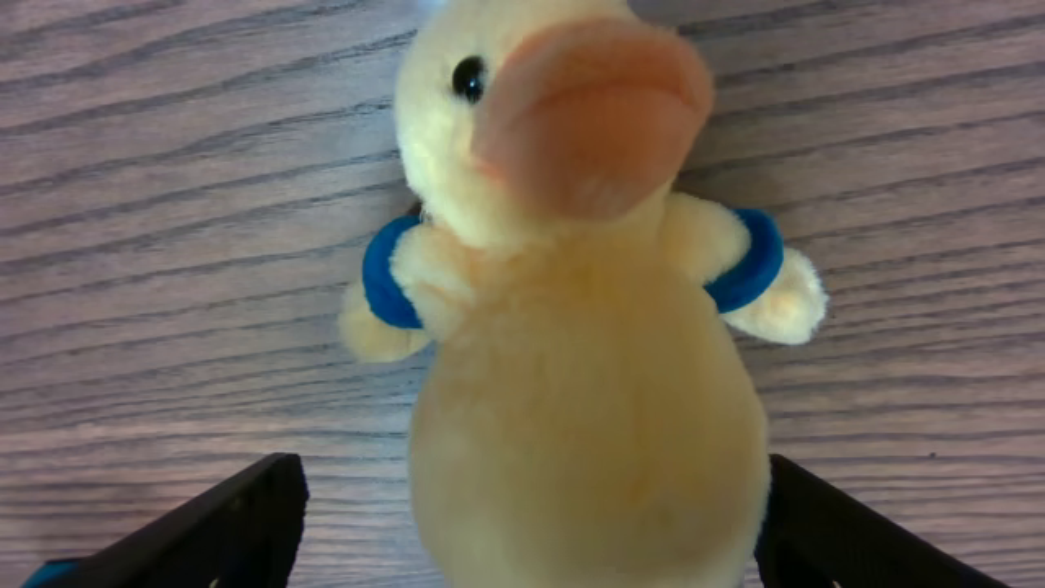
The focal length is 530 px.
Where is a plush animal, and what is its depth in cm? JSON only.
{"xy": [567, 270], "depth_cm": 7.9}
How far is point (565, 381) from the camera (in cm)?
7.5
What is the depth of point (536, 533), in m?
0.073
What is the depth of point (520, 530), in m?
0.074
